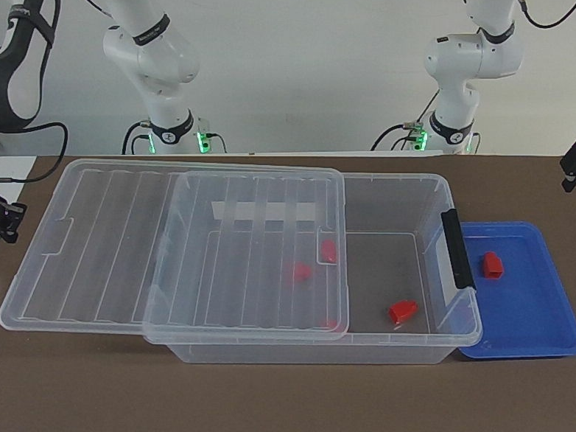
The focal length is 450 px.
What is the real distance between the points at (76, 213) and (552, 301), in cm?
100.5
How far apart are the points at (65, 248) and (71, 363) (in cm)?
24.0
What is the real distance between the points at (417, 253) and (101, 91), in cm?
142.3
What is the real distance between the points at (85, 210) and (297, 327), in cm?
48.3
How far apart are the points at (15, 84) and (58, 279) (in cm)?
33.6
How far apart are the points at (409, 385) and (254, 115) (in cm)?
137.8
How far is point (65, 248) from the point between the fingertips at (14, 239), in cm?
9.6
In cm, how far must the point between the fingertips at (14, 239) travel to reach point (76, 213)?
11.4
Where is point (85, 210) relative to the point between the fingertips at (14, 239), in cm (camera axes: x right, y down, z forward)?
10.7, -5.7, 5.0
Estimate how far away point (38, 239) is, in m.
0.83
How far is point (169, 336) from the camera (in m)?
0.75
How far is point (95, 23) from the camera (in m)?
1.55
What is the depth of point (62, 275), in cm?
80.7
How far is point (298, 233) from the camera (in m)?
0.88
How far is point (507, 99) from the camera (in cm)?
187.7
